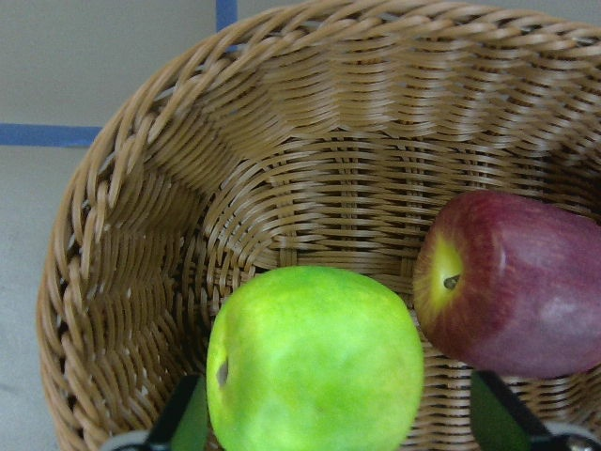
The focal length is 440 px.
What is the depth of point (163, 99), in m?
0.14
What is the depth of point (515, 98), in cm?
18.8
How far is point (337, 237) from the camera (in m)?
0.21
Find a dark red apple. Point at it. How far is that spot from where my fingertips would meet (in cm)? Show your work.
Where the fingertips would meet: pixel (334, 384), depth: about 16.0 cm
Dark red apple: pixel (508, 272), depth: about 15.4 cm
Forward = object depth - fingertip depth = 15.4 - 16.0 = -0.6 cm
Right of the fingertips: about 6.1 cm
Down from the fingertips: about -4.2 cm
Straight-line distance = sqrt(forward^2 + right^2 + down^2) = sqrt((-0.6)^2 + 6.1^2 + (-4.2)^2) = 7.4 cm
